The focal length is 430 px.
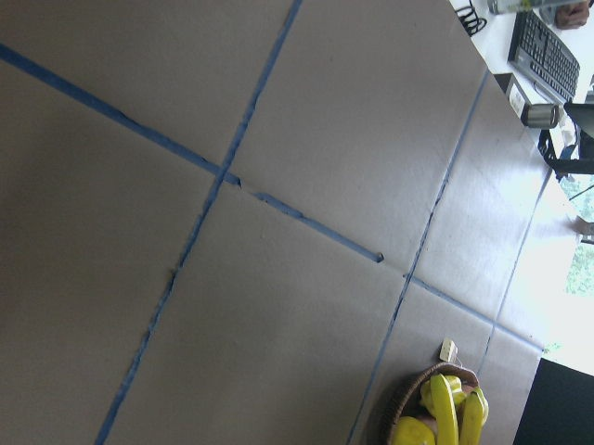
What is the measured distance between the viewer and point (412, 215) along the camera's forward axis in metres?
0.675

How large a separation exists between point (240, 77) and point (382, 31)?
0.767ft

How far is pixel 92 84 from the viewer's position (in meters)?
0.342

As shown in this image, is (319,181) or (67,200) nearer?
(67,200)

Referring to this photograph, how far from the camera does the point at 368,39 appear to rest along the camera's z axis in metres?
0.543

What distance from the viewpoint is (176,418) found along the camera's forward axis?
447 millimetres

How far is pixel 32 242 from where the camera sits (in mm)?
332

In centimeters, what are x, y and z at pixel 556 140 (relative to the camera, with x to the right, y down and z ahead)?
(72.4, -23.7, 120.4)

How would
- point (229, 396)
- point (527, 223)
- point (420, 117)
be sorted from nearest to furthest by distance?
point (229, 396) < point (420, 117) < point (527, 223)

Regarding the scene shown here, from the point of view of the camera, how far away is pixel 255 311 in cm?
49.4

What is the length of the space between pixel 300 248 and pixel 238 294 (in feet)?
0.320

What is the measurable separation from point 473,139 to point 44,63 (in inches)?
26.31

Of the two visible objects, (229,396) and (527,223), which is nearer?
(229,396)

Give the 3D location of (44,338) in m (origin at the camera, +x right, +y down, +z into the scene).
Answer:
(-0.206, 0.093, 0.349)

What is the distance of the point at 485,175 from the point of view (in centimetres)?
81.5

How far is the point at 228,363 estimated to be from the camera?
481 millimetres

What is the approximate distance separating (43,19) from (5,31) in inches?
1.10

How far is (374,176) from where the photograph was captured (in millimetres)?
596

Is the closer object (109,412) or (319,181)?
(109,412)

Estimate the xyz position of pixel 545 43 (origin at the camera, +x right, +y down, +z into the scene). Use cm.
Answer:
(57.8, -42.5, 100.2)

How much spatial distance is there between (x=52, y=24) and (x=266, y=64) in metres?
0.200

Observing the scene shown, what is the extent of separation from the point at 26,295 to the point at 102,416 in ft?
0.451

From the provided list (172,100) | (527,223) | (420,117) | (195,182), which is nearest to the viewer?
(172,100)
